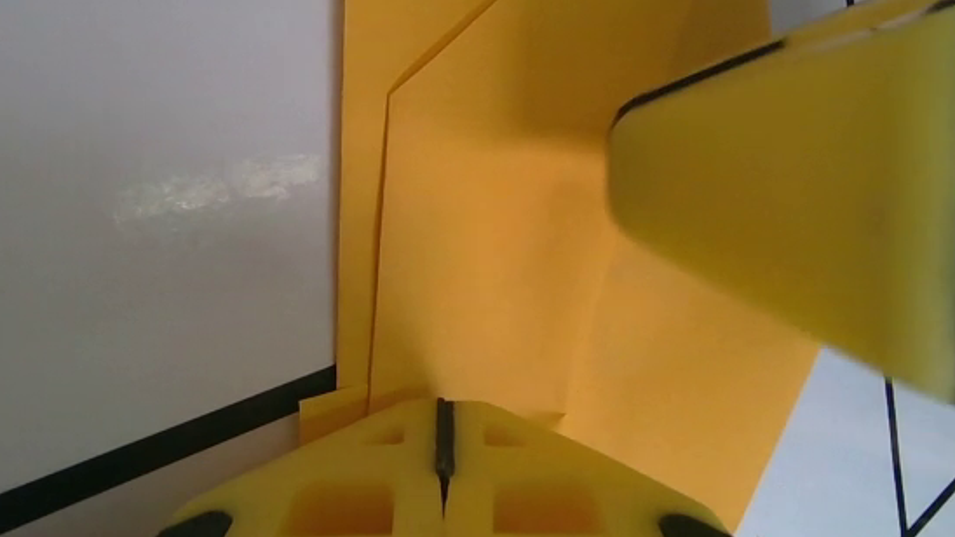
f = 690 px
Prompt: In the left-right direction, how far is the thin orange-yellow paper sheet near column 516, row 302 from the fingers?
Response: Right 11 mm

